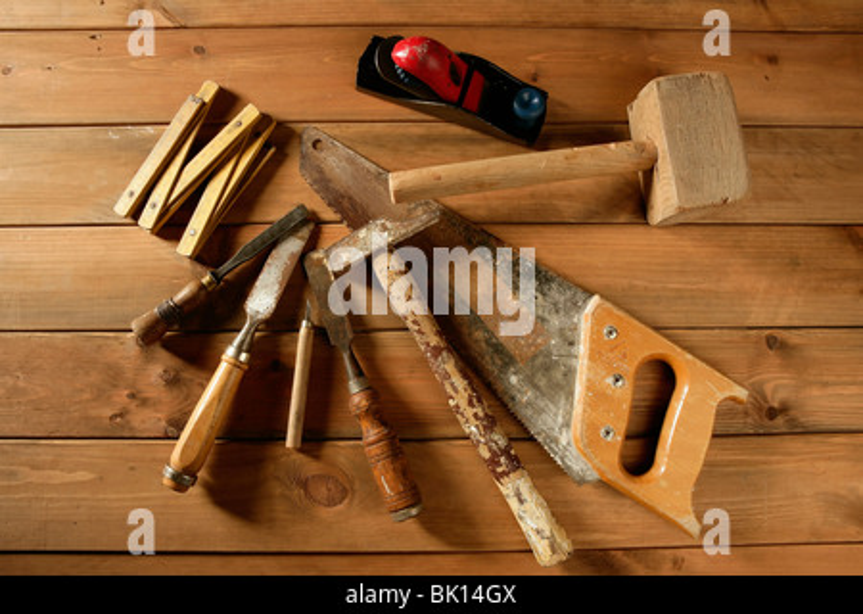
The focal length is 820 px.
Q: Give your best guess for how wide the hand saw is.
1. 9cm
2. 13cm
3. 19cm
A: 2. 13cm
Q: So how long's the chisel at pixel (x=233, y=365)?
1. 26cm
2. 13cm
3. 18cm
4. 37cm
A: 1. 26cm
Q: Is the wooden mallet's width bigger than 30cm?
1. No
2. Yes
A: 1. No
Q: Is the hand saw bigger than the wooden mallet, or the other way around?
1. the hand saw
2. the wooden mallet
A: 1. the hand saw
